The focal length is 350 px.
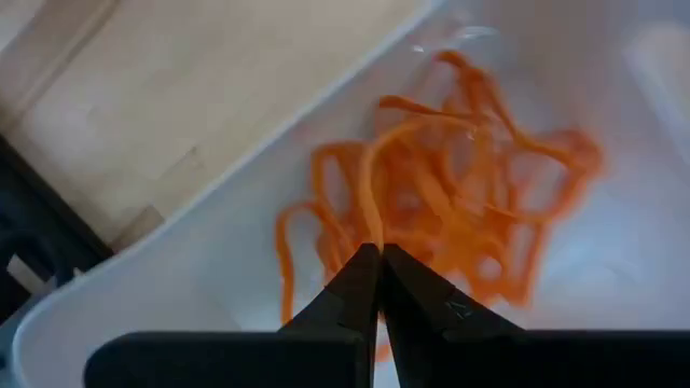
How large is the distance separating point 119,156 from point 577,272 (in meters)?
0.23

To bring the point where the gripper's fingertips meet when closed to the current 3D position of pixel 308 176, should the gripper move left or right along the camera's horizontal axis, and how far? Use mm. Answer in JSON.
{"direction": "left", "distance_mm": 28}

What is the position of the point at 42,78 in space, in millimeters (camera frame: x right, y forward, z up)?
(-142, 160, 55)

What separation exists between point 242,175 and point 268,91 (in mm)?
40

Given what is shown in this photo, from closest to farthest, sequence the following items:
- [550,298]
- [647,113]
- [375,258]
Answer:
[375,258] < [647,113] < [550,298]

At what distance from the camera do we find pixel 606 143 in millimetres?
150

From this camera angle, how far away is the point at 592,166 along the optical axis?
15.0 centimetres

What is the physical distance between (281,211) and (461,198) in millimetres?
80

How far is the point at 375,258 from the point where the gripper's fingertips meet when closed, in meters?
0.02

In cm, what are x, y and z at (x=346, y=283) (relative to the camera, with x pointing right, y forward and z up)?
(0.0, 7.7, -1.9)

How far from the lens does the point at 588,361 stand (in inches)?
1.39

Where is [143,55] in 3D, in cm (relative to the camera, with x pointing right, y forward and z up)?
(-9.1, 15.5, 6.4)

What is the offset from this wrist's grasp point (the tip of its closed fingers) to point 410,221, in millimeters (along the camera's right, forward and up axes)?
(17, 40, 9)

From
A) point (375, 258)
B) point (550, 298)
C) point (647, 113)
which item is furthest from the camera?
point (550, 298)

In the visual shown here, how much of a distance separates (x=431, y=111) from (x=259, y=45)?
79 millimetres

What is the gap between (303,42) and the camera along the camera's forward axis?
14.9 centimetres

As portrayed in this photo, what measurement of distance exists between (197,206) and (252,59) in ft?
0.24

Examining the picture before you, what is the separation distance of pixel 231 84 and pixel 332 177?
6.1 cm

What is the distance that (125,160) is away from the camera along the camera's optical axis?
166mm

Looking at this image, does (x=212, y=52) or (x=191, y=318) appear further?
(x=191, y=318)

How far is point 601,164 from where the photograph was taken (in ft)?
0.50

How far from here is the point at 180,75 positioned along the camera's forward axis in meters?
0.16

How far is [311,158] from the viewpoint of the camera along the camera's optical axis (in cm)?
15.5

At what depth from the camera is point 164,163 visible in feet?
0.54

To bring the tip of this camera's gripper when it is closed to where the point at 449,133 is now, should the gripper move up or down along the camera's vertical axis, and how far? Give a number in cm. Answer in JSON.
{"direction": "up", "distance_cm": 4.6}

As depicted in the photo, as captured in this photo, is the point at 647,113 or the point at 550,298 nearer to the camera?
the point at 647,113
